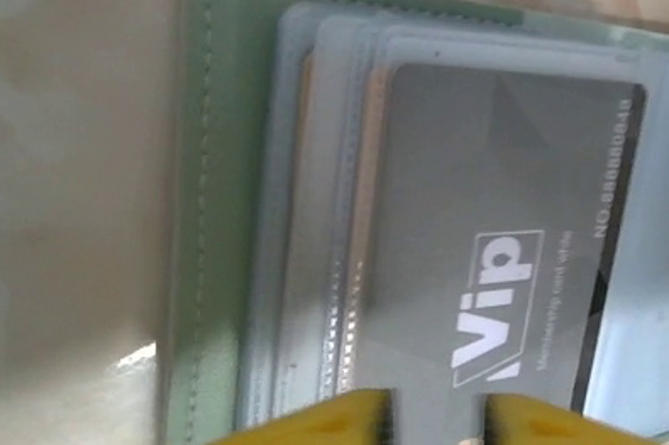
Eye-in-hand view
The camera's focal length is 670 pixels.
Q1. distance from fingertips to the black card at pixel (495,241)? A rough figure will do.
A1. 36 mm

